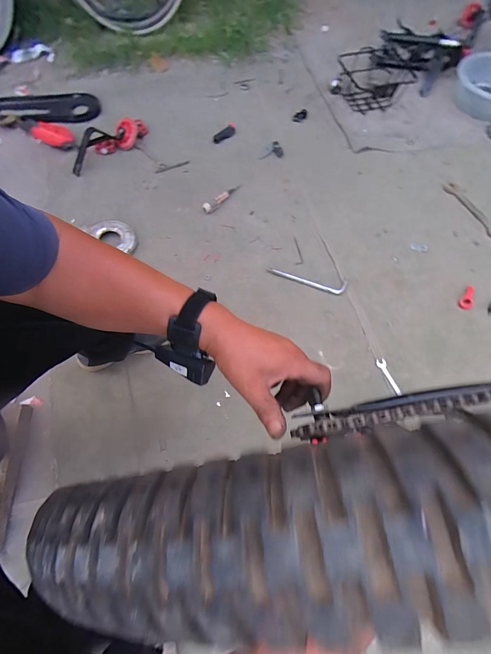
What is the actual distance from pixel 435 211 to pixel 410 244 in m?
0.181

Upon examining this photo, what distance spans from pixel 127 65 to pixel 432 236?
4.865ft

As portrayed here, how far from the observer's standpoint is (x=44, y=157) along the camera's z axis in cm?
112.9

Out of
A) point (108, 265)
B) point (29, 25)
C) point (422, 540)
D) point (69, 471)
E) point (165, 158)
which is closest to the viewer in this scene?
point (422, 540)

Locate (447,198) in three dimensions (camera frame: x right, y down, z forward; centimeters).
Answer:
(70.5, -44.7, 111.3)

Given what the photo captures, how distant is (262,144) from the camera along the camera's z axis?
1201 millimetres

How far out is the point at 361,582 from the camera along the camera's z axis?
0.069 m

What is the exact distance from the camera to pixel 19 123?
3.899 ft

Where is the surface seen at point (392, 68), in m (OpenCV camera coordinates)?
(0.609, -1.075, 1.340)

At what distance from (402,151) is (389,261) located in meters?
0.507

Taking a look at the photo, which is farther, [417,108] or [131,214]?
[417,108]

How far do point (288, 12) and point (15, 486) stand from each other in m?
2.201

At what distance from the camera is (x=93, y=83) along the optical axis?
137.3 cm

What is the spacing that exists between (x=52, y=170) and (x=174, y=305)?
45.49 inches

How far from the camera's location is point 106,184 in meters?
1.119

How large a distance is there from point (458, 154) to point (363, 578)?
5.047 ft

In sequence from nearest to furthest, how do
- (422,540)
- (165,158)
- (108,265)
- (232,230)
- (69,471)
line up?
(422,540) < (108,265) < (69,471) < (232,230) < (165,158)

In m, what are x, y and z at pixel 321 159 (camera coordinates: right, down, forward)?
(0.282, -0.626, 1.177)

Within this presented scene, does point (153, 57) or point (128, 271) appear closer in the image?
point (128, 271)

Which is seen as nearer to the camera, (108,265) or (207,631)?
(207,631)

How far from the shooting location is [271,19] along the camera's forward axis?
5.156 ft

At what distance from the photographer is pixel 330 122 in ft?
4.129

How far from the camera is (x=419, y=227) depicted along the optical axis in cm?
104.6
